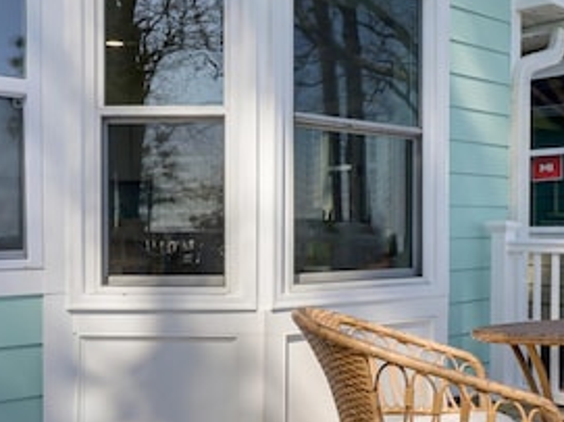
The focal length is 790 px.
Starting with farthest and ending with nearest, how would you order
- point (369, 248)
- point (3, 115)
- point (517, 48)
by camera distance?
point (517, 48) → point (369, 248) → point (3, 115)

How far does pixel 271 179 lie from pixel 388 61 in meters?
0.93

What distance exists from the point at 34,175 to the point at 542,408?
2.03 meters

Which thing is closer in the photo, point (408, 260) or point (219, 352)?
point (219, 352)

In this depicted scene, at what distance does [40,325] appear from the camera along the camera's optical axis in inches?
120

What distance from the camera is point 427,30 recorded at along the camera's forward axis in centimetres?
374

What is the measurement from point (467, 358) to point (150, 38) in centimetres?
174

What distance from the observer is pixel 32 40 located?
3.06 m

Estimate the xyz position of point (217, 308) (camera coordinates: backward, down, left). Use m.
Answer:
(-3.07, 0.38, 0.24)

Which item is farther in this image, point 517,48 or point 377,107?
point 517,48

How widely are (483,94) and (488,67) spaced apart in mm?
164

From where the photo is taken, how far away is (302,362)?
3178 millimetres

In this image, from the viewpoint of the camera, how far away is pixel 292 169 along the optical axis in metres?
3.23

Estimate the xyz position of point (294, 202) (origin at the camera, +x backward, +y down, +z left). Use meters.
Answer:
(-3.24, -0.03, -0.06)

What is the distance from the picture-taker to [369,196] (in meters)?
3.57

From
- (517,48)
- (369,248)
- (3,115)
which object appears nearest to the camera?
(3,115)

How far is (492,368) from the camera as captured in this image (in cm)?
433

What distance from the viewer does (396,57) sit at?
144 inches

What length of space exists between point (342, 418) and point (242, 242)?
1.07 m

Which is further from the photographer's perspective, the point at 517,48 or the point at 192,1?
the point at 517,48

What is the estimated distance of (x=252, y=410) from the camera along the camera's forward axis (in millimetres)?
3044

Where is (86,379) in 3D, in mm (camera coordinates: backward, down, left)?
(-3116, 658, 756)

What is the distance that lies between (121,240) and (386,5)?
1.58 m
